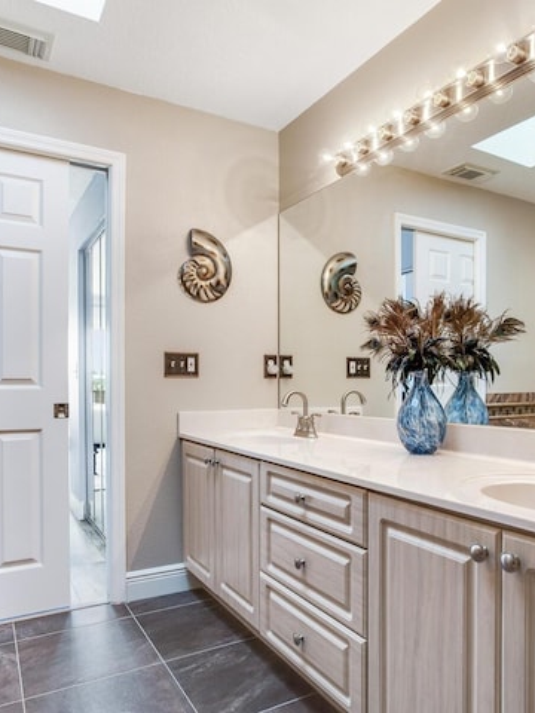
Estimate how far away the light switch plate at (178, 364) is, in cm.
263.5
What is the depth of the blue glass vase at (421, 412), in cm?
186.0
